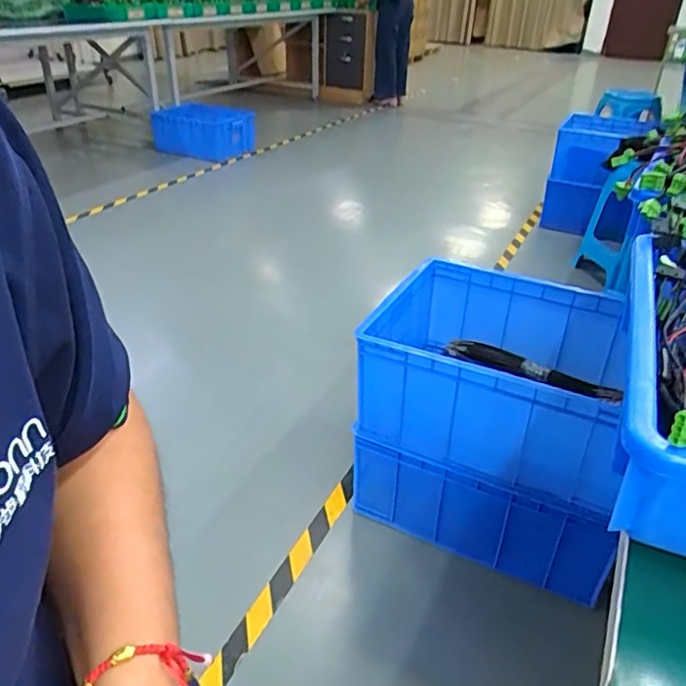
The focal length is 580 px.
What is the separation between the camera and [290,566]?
3.761 ft

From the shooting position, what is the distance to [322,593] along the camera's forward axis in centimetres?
111.5

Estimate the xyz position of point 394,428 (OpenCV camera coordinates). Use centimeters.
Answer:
(9.7, 16.1, 109.8)

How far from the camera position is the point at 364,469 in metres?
1.206

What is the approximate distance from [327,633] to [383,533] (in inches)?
9.08

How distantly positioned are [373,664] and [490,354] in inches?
26.09

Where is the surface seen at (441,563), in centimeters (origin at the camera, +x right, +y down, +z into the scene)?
(19.2, 43.2, 114.1)

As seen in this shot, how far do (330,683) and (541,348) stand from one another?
2.527ft

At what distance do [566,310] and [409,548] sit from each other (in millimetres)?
596

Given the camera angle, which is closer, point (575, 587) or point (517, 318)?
point (575, 587)

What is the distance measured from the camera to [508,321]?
4.211 feet

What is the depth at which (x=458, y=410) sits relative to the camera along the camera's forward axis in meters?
1.020

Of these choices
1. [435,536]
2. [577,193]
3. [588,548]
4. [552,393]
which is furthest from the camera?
[577,193]

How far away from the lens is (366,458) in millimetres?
1178

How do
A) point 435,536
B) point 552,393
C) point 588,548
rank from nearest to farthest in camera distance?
point 552,393
point 588,548
point 435,536

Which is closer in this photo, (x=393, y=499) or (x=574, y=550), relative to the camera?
(x=574, y=550)

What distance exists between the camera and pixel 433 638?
103.7 cm

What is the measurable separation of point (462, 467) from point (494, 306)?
1.294ft

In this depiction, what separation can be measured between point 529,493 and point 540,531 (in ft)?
0.283

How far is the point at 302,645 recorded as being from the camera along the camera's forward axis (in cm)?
105.0

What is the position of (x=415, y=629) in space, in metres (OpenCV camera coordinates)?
(0.132, 0.520, 1.055)

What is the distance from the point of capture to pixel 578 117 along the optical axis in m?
2.609

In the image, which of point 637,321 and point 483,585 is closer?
point 483,585
